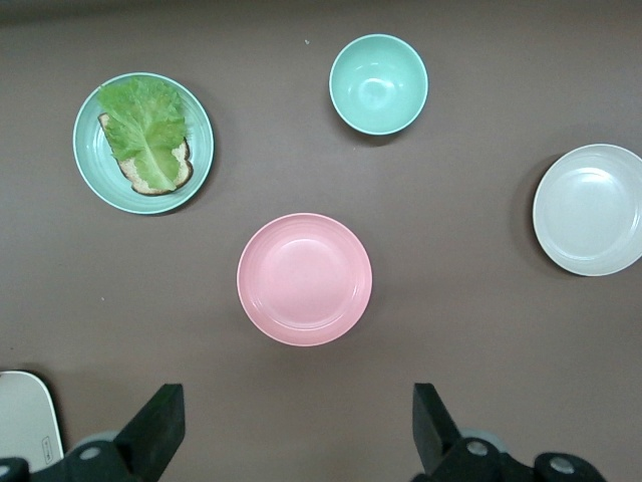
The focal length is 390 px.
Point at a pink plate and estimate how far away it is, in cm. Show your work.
Position in the image: (304, 276)
Endpoints: (257, 232), (351, 326)
Apparent size = sqrt((351 - 257)^2 + (326 - 232)^2) = 133 px
True size ≈ 19.5 cm
Depth = focal length * true size / apparent size = 390 * 19.5 / 133 = 57.2 cm
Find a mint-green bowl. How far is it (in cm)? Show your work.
Position in the image: (377, 74)
Endpoints: (343, 48), (414, 119)
Apparent size = sqrt((414 - 343)^2 + (119 - 48)^2) = 100 px
True size ≈ 13.9 cm
Depth = focal length * true size / apparent size = 390 * 13.9 / 100 = 54.2 cm
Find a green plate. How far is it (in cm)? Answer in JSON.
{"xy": [98, 168], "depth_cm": 56.1}
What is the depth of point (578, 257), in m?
0.58
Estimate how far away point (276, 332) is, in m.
0.57
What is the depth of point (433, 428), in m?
0.12
